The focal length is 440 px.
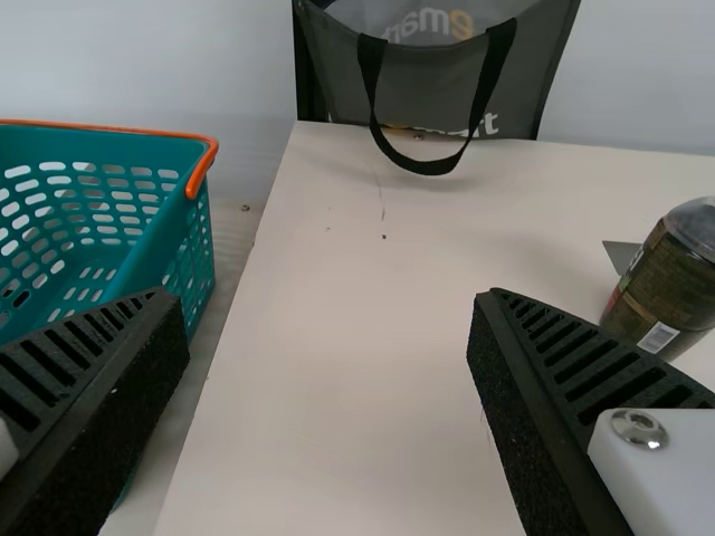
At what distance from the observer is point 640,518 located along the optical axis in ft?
0.184

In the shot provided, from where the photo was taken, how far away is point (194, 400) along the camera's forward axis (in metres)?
0.458

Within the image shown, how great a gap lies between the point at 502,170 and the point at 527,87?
0.327 feet

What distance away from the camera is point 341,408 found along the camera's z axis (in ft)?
1.026

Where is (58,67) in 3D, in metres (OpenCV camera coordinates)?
(-0.506, -0.328, 0.730)

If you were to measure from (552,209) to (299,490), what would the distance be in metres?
0.392

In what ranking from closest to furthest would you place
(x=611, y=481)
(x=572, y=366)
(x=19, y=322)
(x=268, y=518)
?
(x=611, y=481), (x=572, y=366), (x=268, y=518), (x=19, y=322)

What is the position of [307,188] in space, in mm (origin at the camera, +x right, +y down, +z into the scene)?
(-56, -82, 494)

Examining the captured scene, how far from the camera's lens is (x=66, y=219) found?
541 mm

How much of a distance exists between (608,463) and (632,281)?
0.309m

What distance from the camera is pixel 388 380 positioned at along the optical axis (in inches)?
13.00

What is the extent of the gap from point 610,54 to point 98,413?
2.755 ft

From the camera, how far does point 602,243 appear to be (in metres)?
0.452

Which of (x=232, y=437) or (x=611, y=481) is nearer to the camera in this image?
(x=611, y=481)

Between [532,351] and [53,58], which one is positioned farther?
[53,58]

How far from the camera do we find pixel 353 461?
11.30 inches

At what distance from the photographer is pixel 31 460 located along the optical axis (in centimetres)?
6.5
